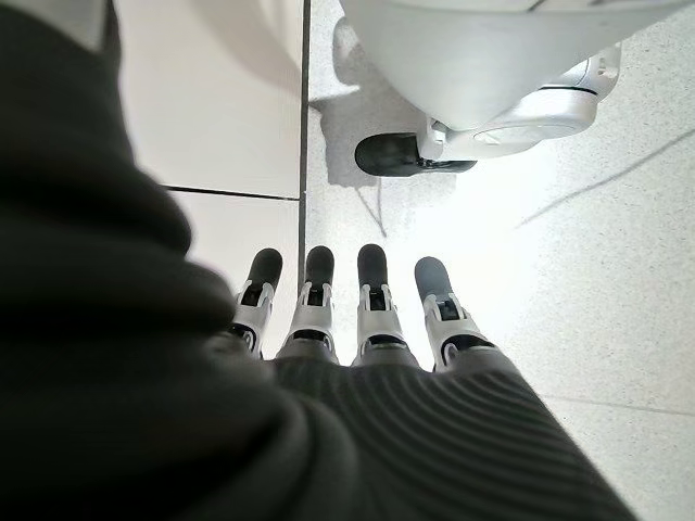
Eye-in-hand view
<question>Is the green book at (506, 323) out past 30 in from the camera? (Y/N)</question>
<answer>I can't spot any green book.</answer>
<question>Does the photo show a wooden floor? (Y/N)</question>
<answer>N</answer>
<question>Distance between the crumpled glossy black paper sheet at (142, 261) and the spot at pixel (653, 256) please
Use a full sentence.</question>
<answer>I don't see any crumpled glossy black paper sheet in this image.</answer>
<question>Quick one: depth of the spot at pixel (598, 295)? Use a full sentence.</question>
<answer>In camera coordinates, the spot at pixel (598, 295) has a depth of 18.6 in.</answer>
<question>How much distance separates the camera from the spot at pixel (304, 62)? Use a full sentence.</question>
<answer>The camera is separated from the spot at pixel (304, 62) by 18.0 in.</answer>
